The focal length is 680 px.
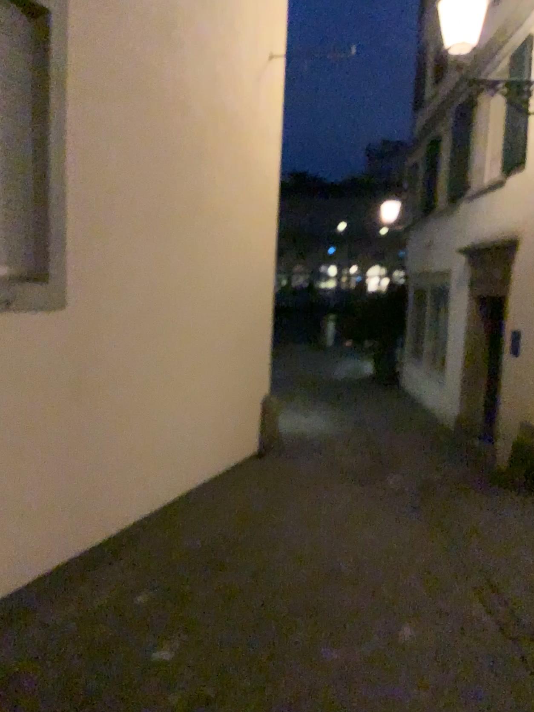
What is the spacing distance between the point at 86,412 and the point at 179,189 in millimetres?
1911

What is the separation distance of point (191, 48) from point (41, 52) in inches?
78.2

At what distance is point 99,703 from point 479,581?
8.26 ft

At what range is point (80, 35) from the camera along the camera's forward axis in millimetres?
3499

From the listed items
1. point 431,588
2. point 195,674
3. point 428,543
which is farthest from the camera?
point 428,543

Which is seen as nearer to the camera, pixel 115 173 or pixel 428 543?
pixel 115 173

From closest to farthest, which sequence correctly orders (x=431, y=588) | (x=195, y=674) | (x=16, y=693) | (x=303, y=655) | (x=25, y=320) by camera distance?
(x=16, y=693) → (x=195, y=674) → (x=303, y=655) → (x=25, y=320) → (x=431, y=588)

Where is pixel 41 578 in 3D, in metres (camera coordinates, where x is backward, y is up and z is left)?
(-3.58, -1.17, 1.18)

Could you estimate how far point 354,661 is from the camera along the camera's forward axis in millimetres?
2976

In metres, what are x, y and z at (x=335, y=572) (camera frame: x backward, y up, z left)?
(-4.14, -1.31, -0.42)

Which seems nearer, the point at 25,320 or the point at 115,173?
the point at 25,320

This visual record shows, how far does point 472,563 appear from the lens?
451 centimetres

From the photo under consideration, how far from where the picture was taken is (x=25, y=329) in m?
3.22

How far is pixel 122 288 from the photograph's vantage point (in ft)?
13.7

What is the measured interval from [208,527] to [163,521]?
0.32 m

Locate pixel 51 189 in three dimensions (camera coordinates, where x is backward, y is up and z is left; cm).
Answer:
(-338, 82, 107)

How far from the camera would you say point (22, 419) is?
3.24 m

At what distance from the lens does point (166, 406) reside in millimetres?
4985

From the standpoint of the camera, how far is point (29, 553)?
133 inches

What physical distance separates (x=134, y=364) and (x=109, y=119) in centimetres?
150

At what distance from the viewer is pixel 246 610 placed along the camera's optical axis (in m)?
3.45

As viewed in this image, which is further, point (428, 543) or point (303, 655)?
point (428, 543)

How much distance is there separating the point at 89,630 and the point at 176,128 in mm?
3328
